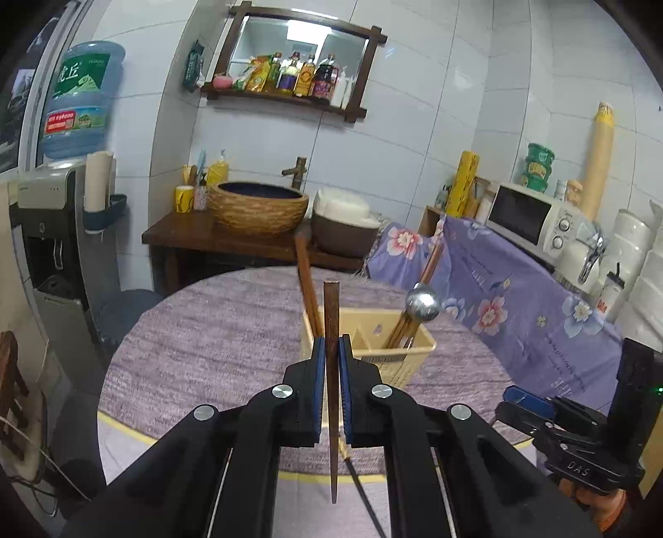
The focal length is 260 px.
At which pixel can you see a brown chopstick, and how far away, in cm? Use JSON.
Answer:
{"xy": [330, 315], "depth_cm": 11.9}

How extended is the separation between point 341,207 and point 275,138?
0.576 m

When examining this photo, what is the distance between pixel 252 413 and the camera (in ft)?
0.212

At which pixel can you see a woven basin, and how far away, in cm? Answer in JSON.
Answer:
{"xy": [259, 208], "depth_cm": 76.1}

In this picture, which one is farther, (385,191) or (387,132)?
(385,191)

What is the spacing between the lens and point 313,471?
0.774ft

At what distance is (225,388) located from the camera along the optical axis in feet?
1.024

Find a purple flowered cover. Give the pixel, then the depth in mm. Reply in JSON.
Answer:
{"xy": [518, 289], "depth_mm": 716}

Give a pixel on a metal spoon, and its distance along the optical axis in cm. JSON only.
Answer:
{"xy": [422, 306], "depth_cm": 29.3}

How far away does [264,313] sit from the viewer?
488 millimetres

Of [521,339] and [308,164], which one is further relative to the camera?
[308,164]

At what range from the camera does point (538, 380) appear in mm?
533

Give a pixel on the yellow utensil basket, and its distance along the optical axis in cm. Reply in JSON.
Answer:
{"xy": [408, 358], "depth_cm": 25.5}

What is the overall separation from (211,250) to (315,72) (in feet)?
2.838

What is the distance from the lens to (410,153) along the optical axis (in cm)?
117.8

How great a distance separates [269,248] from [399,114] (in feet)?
3.124

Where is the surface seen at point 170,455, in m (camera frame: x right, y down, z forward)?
(-0.043, 0.047, 0.044)

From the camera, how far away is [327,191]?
90.4 centimetres

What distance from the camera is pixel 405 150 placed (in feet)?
3.828

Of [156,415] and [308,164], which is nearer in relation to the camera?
[156,415]

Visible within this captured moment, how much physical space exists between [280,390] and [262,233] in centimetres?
80.4

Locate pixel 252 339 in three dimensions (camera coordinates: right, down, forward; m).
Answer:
(-0.137, 0.106, 0.415)

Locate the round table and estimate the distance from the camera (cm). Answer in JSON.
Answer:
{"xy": [216, 331], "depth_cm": 40.6}
